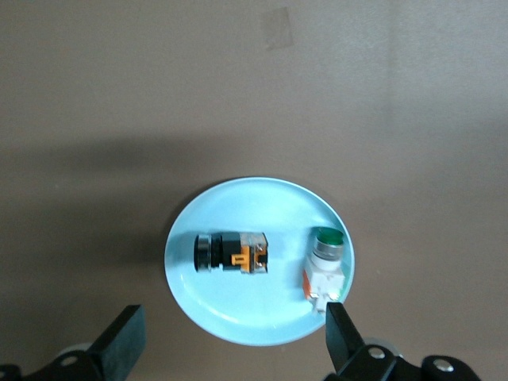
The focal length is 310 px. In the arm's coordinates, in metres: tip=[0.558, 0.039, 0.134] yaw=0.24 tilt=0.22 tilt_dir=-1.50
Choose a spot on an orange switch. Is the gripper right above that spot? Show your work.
Orange switch: at (232, 252)
Spot straight below the gripper: (251, 214)
Gap right in the image ≈ -0.016 m
Gap up in the image ≈ -0.024 m
Image right, in the arm's axes = (cos(yaw), sin(yaw)) = (cos(0.24), sin(0.24)) = (0.971, 0.238)
Image up, in the arm's axes = (-sin(yaw), cos(yaw)) = (-0.238, 0.971)
Move = gap right × image right + gap up × image up = -0.016 × (0.971, 0.238) + (-0.024) × (-0.238, 0.971) = (-0.010, -0.027) m
New position = tip + move = (0.558, 0.039) + (-0.010, -0.027) = (0.548, 0.012) m
Distance to move = √((-0.010)² + (-0.027)²) = 0.029 m
Lined up (within 0.02 m)? 0.029 ≥ 0.02, so no
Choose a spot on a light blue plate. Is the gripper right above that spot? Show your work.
Light blue plate: at (239, 208)
Spot straight below the gripper: (251, 214)
Gap right in the image ≈ -0.011 m
Gap up in the image ≈ 0.007 m
Image right, in the arm's axes = (cos(yaw), sin(yaw)) = (cos(0.24), sin(0.24)) = (0.971, 0.238)
Image up, in the arm's axes = (-sin(yaw), cos(yaw)) = (-0.238, 0.971)
Move = gap right × image right + gap up × image up = -0.011 × (0.971, 0.238) + 0.007 × (-0.238, 0.971) = (-0.012, 0.004) m
New position = tip + move = (0.558, 0.039) + (-0.012, 0.004) = (0.546, 0.043) m
Distance to move = √((-0.012)² + 0.004²) = 0.013 m
Lined up (within 0.02 m)? 0.013 < 0.02, so yes
